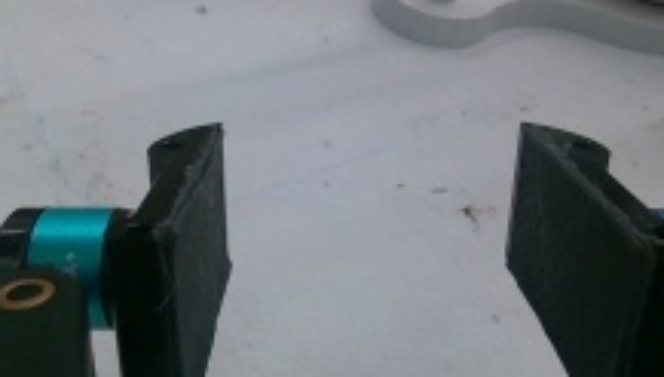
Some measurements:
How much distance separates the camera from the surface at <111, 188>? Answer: 21.2 cm.
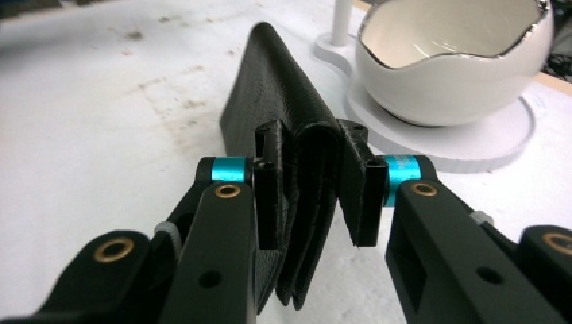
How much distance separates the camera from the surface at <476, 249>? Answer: 5.6 cm.
